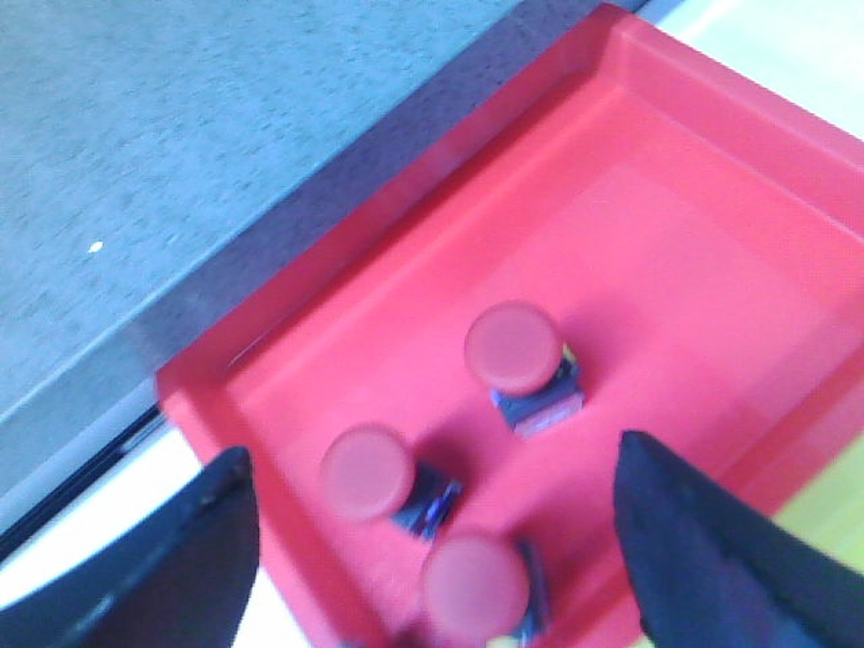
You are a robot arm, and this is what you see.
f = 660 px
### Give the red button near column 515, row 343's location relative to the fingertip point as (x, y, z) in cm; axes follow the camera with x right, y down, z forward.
[3.1, -1.8, 13.9]

